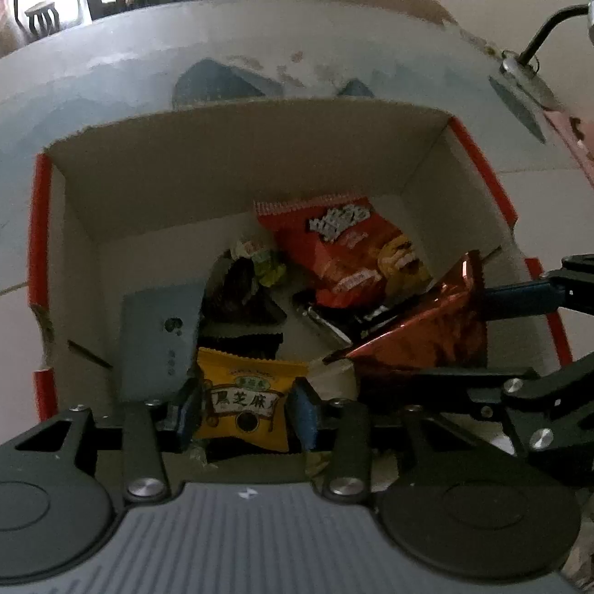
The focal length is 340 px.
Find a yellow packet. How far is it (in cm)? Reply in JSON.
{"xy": [246, 395], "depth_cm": 15.1}
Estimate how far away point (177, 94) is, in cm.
30.6
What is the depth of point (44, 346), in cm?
12.3
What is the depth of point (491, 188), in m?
0.172
